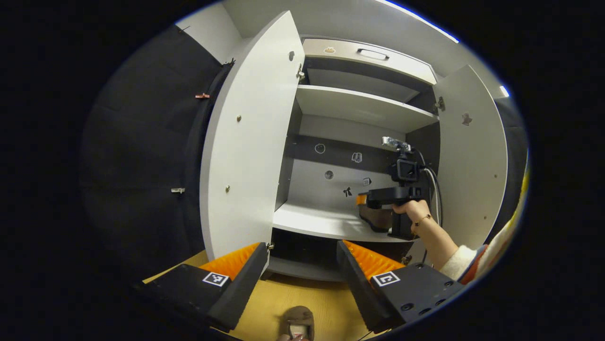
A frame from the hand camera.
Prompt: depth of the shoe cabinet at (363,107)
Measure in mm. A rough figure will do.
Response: 439 mm

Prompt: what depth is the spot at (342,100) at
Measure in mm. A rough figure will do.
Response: 423 mm

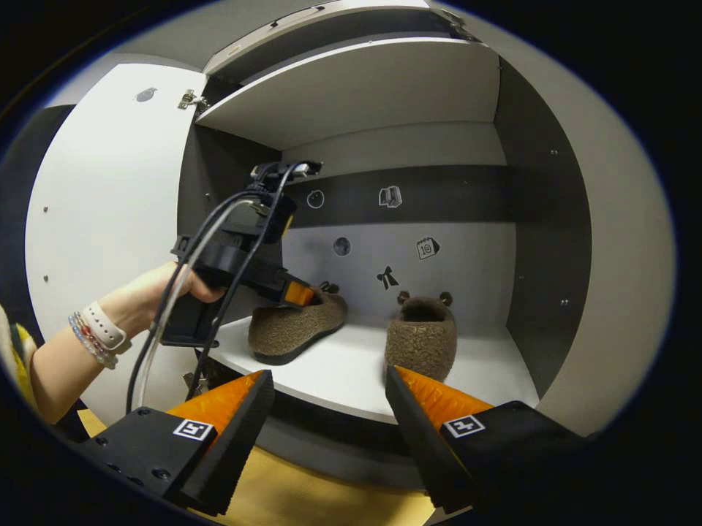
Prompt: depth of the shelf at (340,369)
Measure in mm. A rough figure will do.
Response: 263 mm

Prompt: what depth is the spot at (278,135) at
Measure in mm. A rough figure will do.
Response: 426 mm

